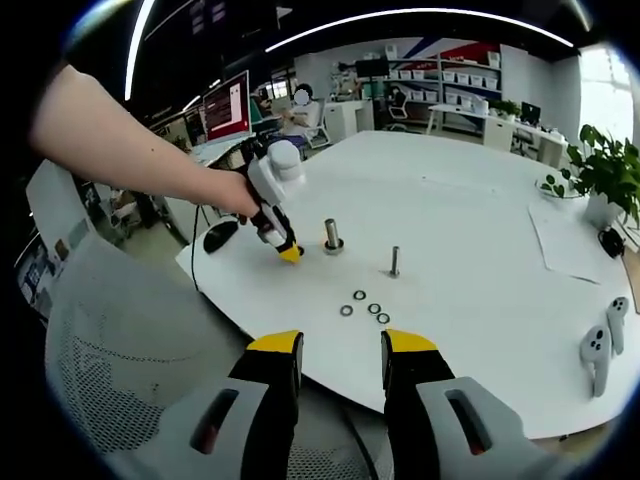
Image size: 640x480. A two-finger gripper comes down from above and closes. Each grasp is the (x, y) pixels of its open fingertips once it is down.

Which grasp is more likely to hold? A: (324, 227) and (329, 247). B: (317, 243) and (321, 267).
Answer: A

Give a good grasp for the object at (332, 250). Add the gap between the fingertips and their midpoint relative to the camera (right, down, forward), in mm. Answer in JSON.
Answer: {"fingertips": [[320, 235], [343, 231]], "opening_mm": 41, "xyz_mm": [-4, -10, 378]}

